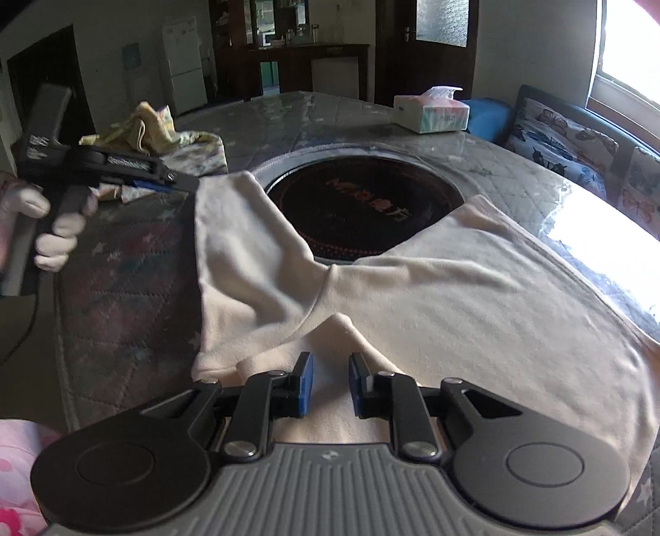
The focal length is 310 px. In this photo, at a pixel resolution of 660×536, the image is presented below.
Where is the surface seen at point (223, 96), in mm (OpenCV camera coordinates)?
(-1567, -2809, 3699)

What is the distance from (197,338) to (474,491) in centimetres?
20.0

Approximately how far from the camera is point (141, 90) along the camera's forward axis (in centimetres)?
305.0

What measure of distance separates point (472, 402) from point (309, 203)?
0.928 ft

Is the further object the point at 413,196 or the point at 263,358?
the point at 413,196

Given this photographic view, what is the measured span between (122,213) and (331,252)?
29.1 cm

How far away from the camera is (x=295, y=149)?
0.429 m

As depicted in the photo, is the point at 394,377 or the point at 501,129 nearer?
the point at 394,377

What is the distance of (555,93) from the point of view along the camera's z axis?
1.157 metres

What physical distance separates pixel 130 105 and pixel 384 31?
3556 mm

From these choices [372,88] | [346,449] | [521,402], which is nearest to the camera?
[346,449]

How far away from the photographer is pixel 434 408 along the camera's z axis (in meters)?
0.085

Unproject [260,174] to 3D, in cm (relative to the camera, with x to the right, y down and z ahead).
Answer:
(-9.1, -14.7, 37.7)

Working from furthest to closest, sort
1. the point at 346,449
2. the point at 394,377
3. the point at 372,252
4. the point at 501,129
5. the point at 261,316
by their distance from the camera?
the point at 501,129 → the point at 372,252 → the point at 261,316 → the point at 394,377 → the point at 346,449

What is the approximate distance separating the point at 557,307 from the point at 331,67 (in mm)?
2876

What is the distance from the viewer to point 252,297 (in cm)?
21.4

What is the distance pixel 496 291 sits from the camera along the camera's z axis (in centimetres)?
21.5

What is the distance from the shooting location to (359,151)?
420 millimetres

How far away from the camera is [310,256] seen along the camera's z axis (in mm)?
237

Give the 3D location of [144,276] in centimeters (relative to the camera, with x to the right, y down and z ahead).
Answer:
(-17.2, -0.9, 24.7)

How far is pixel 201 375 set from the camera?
5.92 inches

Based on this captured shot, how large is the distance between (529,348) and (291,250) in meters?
0.196

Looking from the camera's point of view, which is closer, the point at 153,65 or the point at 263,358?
the point at 263,358
